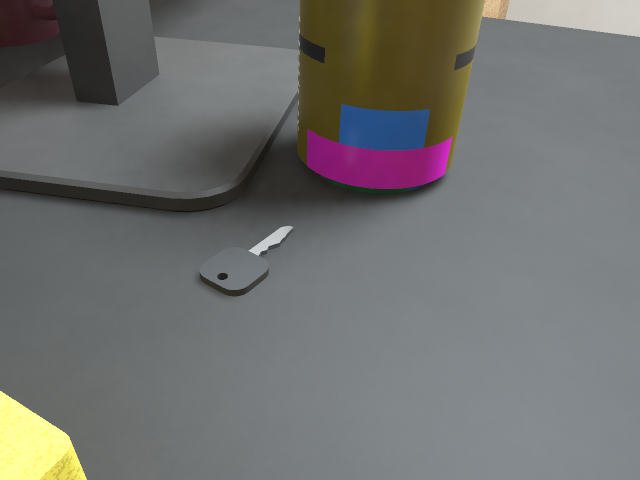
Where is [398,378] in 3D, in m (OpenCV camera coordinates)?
(0.024, 0.042, 0.157)

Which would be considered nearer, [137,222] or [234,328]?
[234,328]

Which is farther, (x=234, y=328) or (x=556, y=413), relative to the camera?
(x=234, y=328)

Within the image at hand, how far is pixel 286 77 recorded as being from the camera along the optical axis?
0.34 metres

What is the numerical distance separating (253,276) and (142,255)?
0.05m

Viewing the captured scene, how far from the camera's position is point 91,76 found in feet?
0.93

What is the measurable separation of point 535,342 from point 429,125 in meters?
0.10

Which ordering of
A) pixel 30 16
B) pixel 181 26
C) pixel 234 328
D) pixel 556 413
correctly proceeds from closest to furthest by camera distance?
pixel 556 413 < pixel 234 328 < pixel 30 16 < pixel 181 26

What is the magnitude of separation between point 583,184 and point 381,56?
0.13 m

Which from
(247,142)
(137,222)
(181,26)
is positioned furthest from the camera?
(181,26)

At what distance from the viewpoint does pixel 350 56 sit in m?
0.20

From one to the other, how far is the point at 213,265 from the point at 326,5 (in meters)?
0.11

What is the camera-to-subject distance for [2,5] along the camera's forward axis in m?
0.39

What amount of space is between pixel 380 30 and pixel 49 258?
5.95 inches

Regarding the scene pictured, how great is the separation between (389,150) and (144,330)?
123 millimetres

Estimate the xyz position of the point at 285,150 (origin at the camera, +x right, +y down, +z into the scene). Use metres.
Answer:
(-0.018, -0.047, 0.277)

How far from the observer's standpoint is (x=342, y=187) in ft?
0.81

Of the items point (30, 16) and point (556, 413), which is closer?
point (556, 413)

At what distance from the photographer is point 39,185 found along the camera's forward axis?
0.745 ft

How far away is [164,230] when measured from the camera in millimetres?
214

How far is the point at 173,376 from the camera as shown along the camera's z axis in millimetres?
154

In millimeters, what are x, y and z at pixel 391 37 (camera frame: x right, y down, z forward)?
(27, -76, 197)

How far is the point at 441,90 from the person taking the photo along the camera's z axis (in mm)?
215
